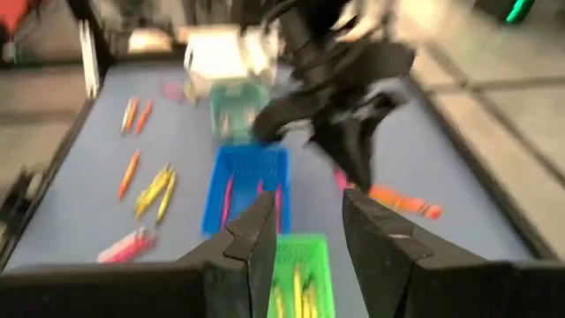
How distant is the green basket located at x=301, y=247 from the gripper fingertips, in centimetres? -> roughly 26.5 cm
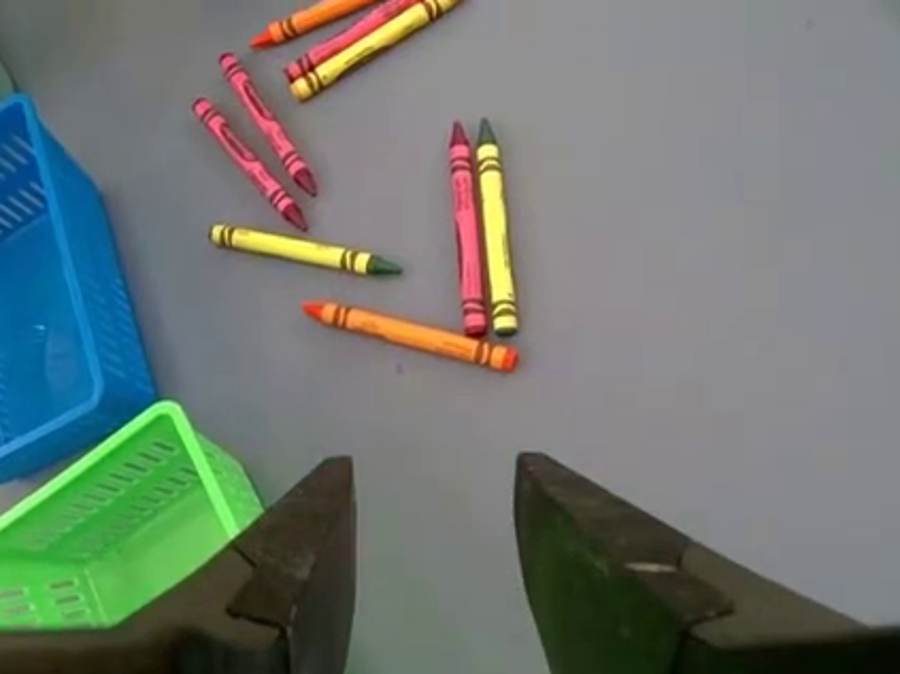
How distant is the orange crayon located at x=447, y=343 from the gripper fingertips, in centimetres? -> roughly 16.0 cm
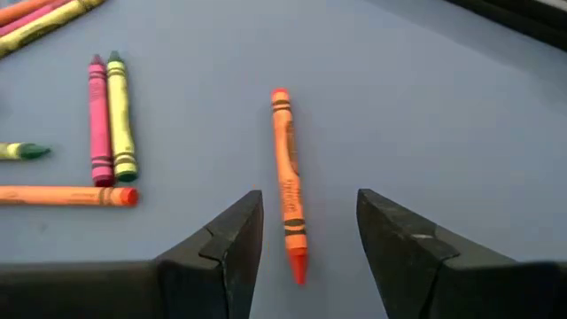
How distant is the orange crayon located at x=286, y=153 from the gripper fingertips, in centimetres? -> roughly 3.1 cm
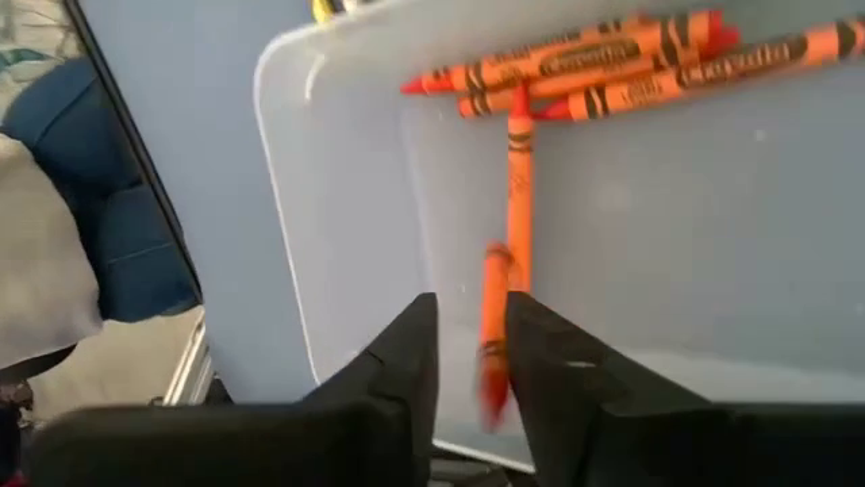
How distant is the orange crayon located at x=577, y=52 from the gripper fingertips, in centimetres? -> roughly 8.8 cm
